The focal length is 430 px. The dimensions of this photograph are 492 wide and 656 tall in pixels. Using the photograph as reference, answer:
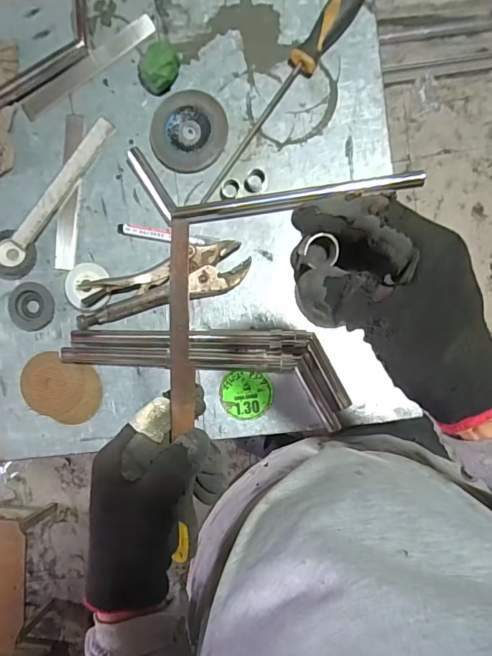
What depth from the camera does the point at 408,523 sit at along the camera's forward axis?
0.937 feet

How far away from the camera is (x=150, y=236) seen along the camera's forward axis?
22.41 inches

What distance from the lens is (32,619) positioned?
124.5cm

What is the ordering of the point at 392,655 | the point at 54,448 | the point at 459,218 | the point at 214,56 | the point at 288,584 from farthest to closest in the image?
the point at 459,218, the point at 214,56, the point at 54,448, the point at 288,584, the point at 392,655

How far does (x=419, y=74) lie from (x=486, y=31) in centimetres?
22.9

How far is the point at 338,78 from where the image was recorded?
58.8 centimetres

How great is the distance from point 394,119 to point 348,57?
1042 mm

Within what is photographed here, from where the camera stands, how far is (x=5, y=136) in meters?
0.582

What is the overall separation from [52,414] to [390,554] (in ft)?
1.480

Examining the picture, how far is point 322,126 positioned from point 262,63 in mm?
109

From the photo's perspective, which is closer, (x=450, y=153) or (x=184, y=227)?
(x=184, y=227)

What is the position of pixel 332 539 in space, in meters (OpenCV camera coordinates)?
(0.057, 0.141, 0.273)

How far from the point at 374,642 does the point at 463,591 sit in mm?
56

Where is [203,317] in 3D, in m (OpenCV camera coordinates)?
(-0.055, -0.008, 0.555)

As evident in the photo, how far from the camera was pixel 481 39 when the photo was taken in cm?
154.6

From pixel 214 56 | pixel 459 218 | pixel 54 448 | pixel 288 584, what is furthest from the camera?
pixel 459 218

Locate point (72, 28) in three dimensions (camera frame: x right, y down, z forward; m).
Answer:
(-0.226, -0.373, 0.608)

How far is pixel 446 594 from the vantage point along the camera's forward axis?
0.208m

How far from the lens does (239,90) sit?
0.592m

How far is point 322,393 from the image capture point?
20.76 inches

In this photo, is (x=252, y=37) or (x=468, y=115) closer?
(x=252, y=37)

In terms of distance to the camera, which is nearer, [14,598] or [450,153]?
[14,598]

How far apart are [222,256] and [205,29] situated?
28.8cm
